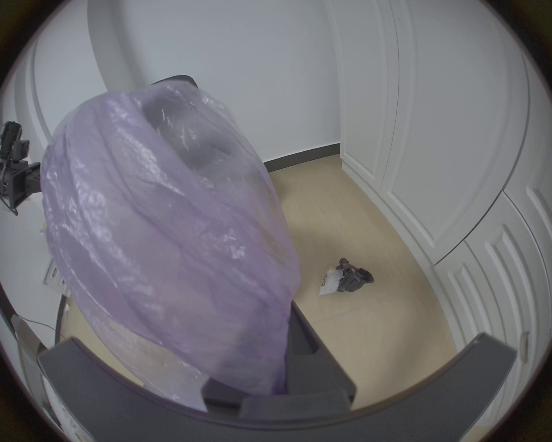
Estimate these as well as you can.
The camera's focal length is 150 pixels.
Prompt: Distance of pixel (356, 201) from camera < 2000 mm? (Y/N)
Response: Y

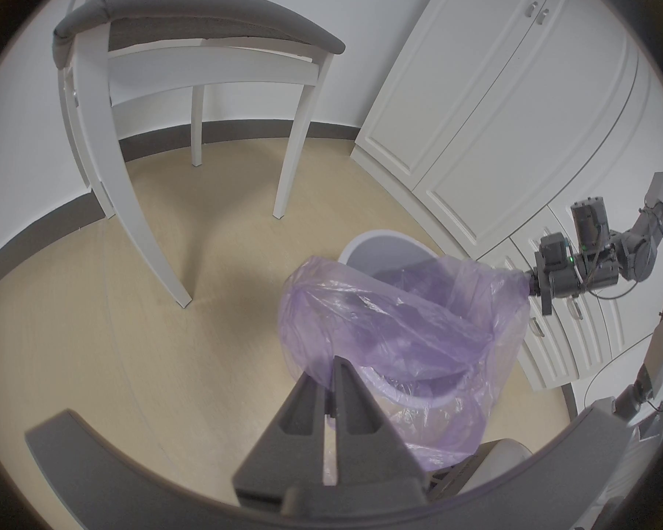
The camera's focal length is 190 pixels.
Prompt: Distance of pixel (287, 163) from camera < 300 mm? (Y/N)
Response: N

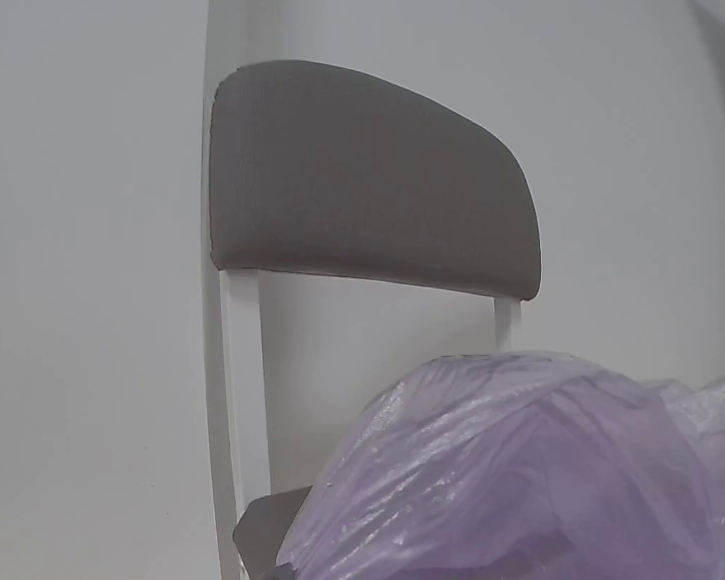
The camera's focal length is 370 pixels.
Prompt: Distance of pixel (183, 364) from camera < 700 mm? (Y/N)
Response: Y

